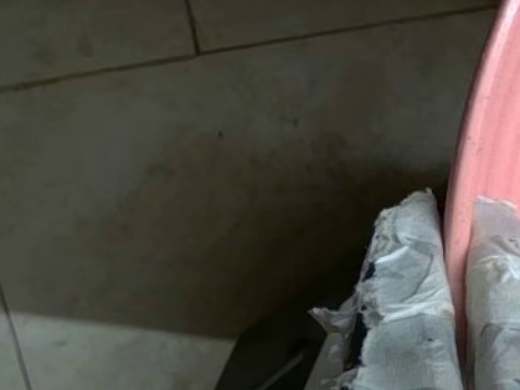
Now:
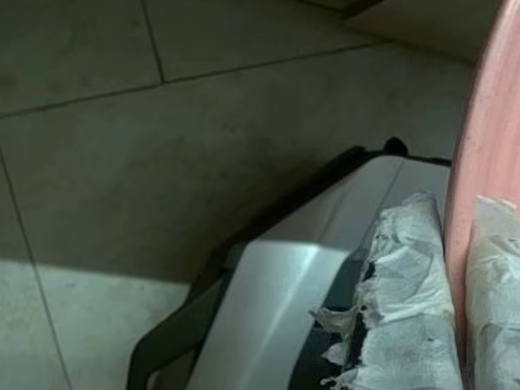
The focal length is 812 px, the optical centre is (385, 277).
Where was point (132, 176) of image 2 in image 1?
[150, 187]
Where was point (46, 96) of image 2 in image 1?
[28, 68]
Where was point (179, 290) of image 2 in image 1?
[216, 348]
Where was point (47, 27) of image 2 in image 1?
out of view
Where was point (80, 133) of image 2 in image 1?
[76, 123]
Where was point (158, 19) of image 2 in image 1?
out of view
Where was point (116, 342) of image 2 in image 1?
out of view
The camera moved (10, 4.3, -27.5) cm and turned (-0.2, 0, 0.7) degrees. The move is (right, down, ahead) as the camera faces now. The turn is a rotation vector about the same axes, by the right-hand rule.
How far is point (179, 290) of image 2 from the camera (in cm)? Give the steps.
Same point in image 1: (216, 348)
Lens distortion: small
With the camera's turn undone = (216, 348) rotated by (0.2, 0, -0.7) degrees = (217, 347)
Disparity in y = 347 - 290 = 57 px
Pixels from centre = 347 - 277 = 70 px
Depth = (focal length · move down - pixels from centre · move ahead) / disparity = (812 · 4.3 - 70 · (-27.5)) / 57 = (3491.6 - (-1925)) / 57 = 5416.6 / 57 = 95.0 cm
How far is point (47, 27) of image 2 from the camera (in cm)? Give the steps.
Same point in image 1: out of view, so can't triangulate
Depth ≈ 85.4 cm
